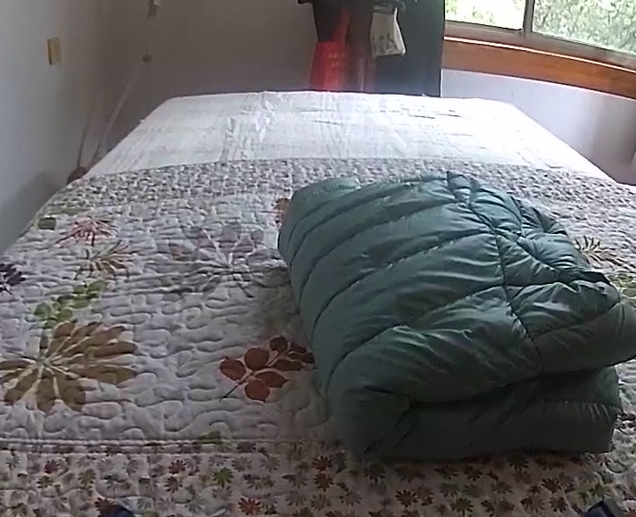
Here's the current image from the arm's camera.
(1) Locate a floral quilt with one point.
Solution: (145, 368)
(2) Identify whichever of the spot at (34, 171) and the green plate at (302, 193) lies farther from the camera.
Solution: No green plate visible.
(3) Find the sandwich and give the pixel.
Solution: Sandwich not found.
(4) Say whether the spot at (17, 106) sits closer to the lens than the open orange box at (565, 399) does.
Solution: Open orange box not found.
